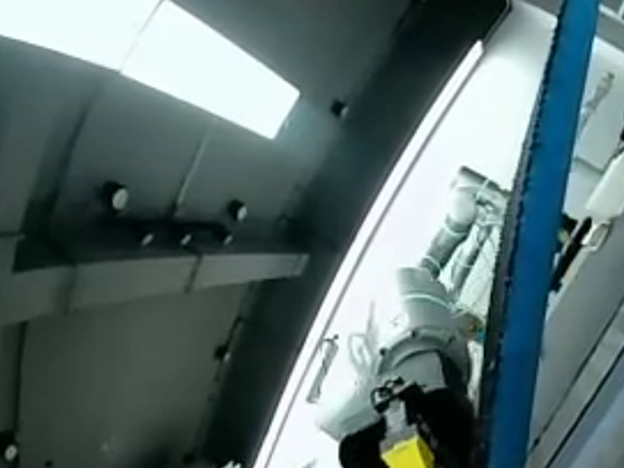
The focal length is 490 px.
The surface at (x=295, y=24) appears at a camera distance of 3.65 metres.
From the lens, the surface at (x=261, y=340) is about 5.29 metres away.
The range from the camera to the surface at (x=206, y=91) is 1.97 metres.
